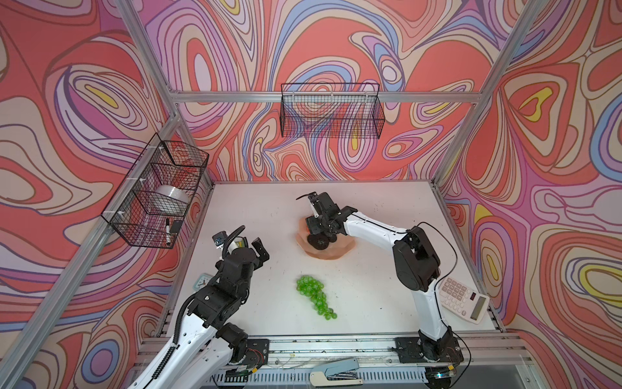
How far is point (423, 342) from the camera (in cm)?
67.2
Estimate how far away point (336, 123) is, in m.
1.046
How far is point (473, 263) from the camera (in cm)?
100.3
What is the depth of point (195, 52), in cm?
81.8
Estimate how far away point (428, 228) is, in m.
1.071
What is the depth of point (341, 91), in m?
0.937
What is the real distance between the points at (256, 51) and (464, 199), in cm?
104.0
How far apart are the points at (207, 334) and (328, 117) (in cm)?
87.6
